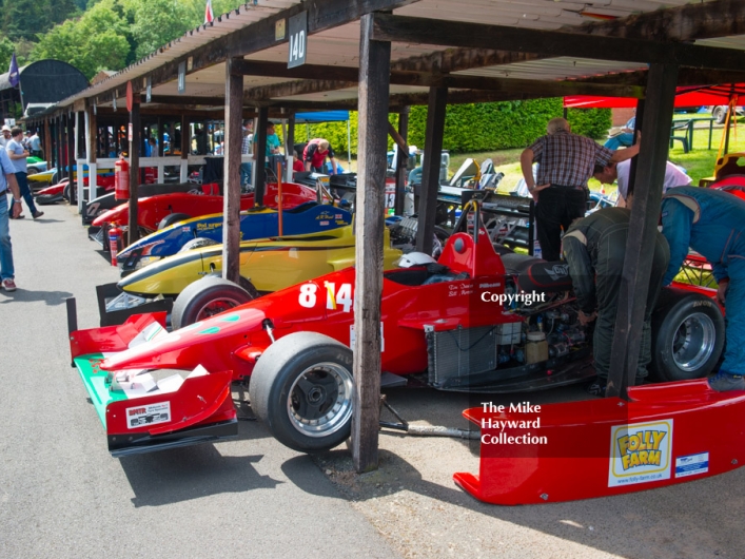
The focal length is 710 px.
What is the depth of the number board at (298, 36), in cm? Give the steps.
Endpoints: (298, 13), (297, 67)
Real span ≈ 37.2 cm
Apparent span = sqrt((298 - 297)^2 + (67 - 13)^2) = 54 px
Distance from the camera = focal length * real span / apparent span = 710 * 37.2 / 54 = 489.1 cm
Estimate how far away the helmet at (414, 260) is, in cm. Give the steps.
Endpoints: (397, 265), (434, 259)
Real span ≈ 30.8 cm
Apparent span = sqrt((434 - 397)^2 + (265 - 259)^2) = 37 px
Distance from the camera = focal length * real span / apparent span = 710 * 30.8 / 37 = 591.0 cm
